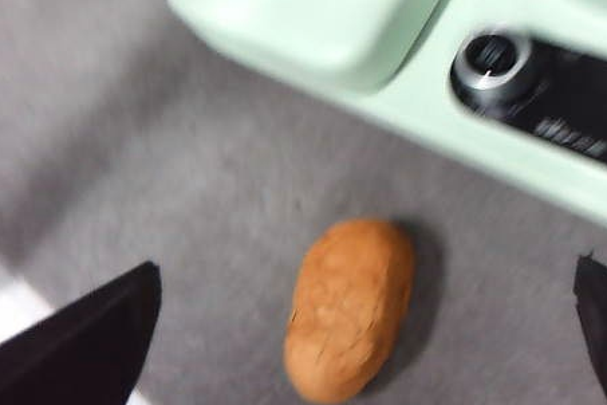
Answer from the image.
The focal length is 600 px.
A ruler laid along the potato @ (x=354, y=280) would read about 8.8 cm.
The camera depth at the potato @ (x=354, y=280) is 29.0 cm.
For the potato @ (x=354, y=280), the width is 5.4 cm.
